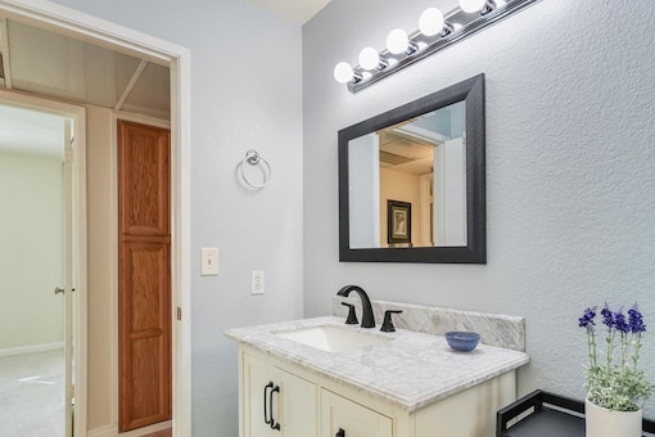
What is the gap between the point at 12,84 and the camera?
2.24 m

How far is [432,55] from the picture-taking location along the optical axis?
1.49m

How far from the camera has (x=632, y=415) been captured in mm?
815

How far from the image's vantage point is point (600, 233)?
1.03 metres

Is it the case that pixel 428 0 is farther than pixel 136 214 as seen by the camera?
No

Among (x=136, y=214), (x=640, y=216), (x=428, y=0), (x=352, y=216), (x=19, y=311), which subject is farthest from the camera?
(x=19, y=311)

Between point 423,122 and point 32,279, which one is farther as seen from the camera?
point 32,279

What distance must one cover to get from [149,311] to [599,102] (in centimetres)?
269

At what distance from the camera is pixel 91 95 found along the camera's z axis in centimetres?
238

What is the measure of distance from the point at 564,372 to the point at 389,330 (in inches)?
23.3

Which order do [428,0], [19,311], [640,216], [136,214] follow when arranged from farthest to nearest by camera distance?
[19,311]
[136,214]
[428,0]
[640,216]

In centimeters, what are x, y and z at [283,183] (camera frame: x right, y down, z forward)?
(-23, -18, 205)

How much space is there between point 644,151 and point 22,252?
5.41 m

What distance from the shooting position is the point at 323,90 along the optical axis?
2020mm

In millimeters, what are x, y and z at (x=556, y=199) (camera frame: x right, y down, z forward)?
(668, -53, 1126)

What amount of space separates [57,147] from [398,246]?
4.08 m

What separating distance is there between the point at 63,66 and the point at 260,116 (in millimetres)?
1075

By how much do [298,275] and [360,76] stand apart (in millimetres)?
1046

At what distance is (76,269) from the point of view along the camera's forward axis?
93.5 inches

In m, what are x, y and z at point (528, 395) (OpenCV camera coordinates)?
(0.58, 0.51, 1.10)

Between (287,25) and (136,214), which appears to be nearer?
(287,25)

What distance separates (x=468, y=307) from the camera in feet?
4.37

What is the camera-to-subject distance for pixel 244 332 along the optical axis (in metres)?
1.51
